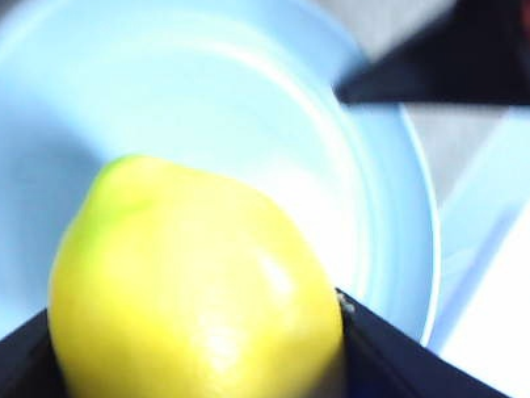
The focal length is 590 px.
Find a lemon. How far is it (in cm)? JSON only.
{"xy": [196, 319], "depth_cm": 9.2}
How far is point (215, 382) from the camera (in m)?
0.091
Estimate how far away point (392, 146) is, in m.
0.304
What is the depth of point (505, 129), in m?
0.433
